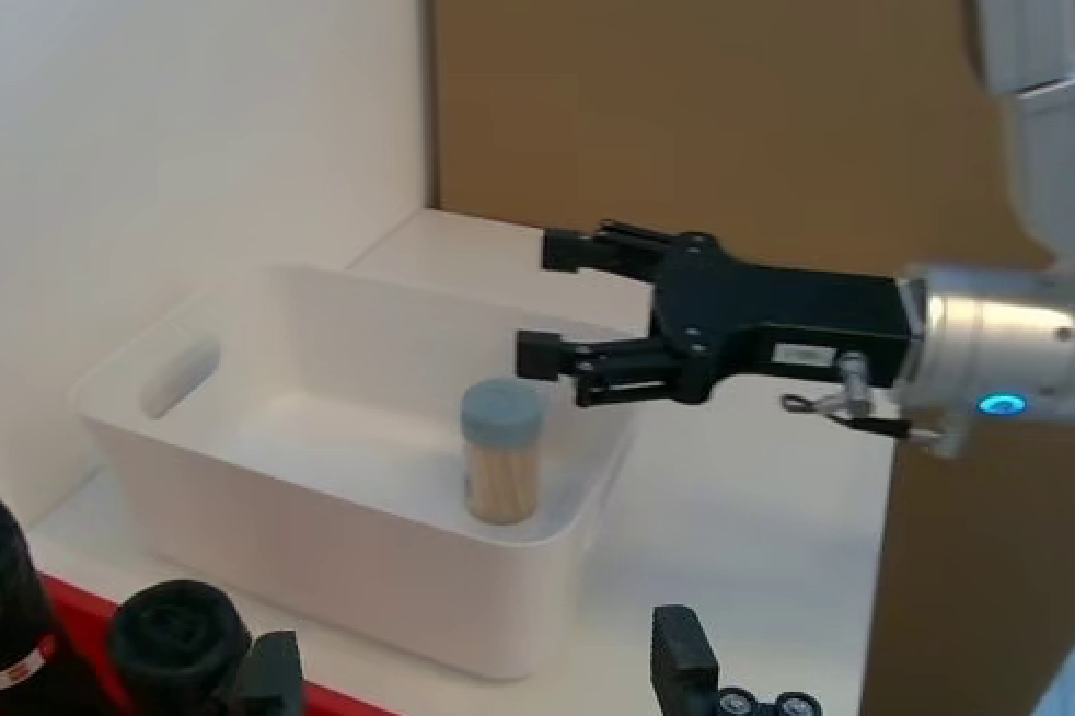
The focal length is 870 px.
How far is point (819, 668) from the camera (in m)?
0.446
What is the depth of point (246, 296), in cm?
60.6
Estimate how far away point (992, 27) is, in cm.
25.2
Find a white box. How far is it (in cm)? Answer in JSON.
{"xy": [331, 506], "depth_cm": 41.1}
